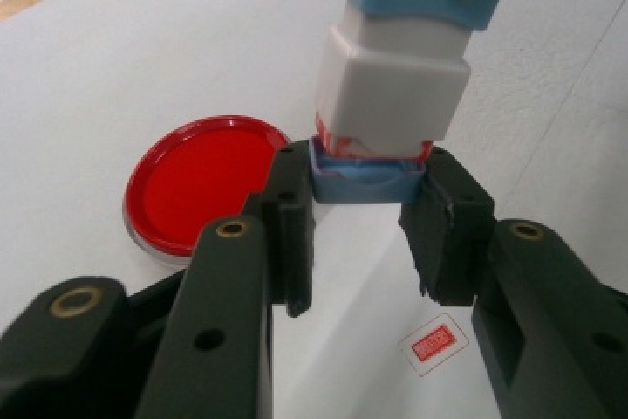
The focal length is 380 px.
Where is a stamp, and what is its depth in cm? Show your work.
Location: (436, 341)
Edge pixels: (408, 360), (458, 327)
Size in pixels = sqrt((458 - 408)**2 + (360 - 327)**2) = 60 px
Real size ~ 2.1 cm
Depth = focal length * real size / size in pixels = 380 * 2.1 / 60 = 13.3 cm
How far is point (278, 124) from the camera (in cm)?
20.3
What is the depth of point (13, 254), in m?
0.171
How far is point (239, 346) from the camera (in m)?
0.051
